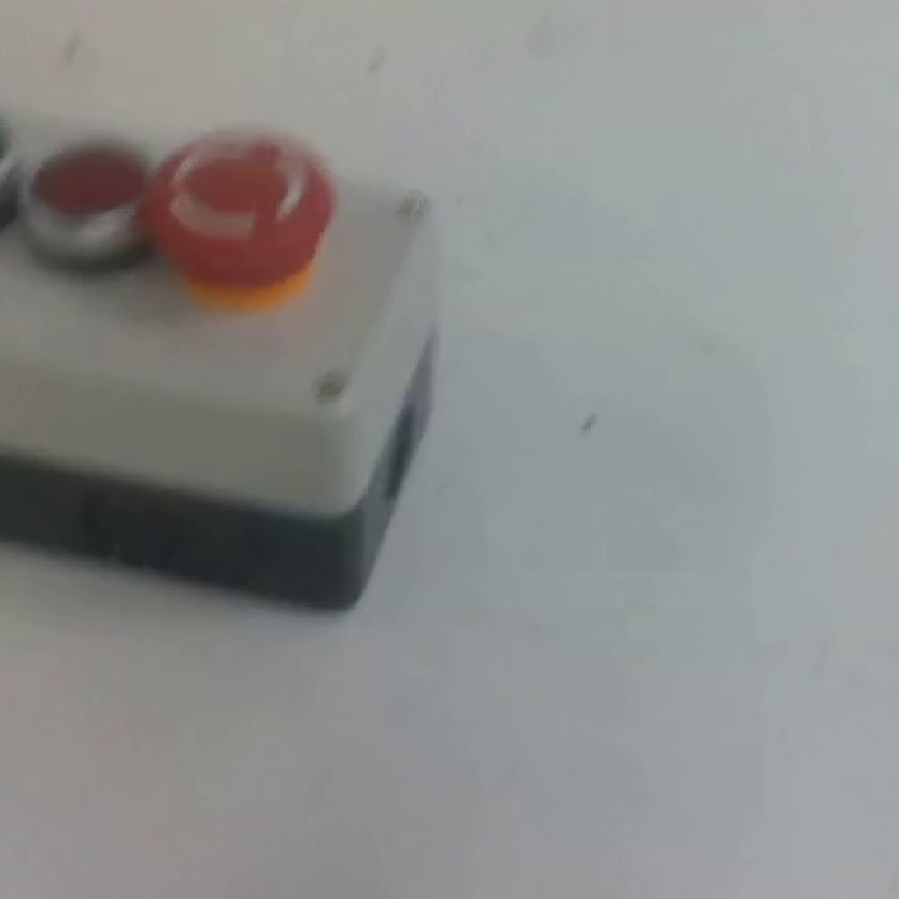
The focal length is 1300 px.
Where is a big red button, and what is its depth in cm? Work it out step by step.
Position in the image: (237, 207)
Edge pixels: (147, 220), (333, 206)
Apparent size = √((333 − 147)² + (220 − 206)²) = 187 px
True size ≈ 3.8 cm
Distance from the camera = focal length × true size ÷ apparent size = 1300 × 3.8 ÷ 187 = 26.4 cm
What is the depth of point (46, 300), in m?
0.277
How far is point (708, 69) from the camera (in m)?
0.490
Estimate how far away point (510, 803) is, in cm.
28.3
